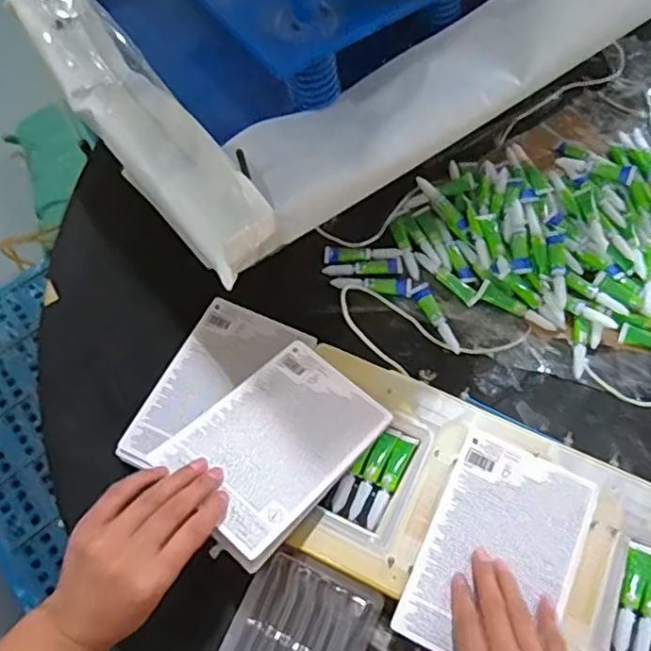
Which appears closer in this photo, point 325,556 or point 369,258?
point 325,556

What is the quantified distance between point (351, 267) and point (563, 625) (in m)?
0.369

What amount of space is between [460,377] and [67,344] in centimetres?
39.0

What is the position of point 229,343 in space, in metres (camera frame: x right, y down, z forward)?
(-0.092, 0.017, 0.595)

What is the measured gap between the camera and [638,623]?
1.508ft

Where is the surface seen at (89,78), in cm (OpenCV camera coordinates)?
(-21.3, -22.4, 55.7)

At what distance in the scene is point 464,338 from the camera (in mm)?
594

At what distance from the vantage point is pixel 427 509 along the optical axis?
1.645 feet

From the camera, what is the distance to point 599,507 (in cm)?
49.0

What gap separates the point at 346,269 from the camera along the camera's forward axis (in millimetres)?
633

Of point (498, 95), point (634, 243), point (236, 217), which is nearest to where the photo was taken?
point (236, 217)

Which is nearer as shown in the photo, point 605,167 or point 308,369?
point 308,369

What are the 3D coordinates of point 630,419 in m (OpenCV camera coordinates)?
(0.287, 0.088, 0.558)

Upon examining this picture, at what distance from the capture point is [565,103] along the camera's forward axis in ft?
2.339

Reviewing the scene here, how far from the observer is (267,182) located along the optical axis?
1.591 feet

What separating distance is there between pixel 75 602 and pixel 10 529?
22.39 inches

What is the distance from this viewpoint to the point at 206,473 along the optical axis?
1.514 ft

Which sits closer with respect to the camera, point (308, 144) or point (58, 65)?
point (308, 144)

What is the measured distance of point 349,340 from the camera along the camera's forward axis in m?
0.622

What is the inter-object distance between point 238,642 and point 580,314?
418mm

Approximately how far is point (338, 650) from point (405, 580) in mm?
77

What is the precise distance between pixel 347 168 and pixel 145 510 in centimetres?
30.1

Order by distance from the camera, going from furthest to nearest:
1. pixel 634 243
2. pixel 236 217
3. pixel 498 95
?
pixel 634 243 > pixel 498 95 > pixel 236 217
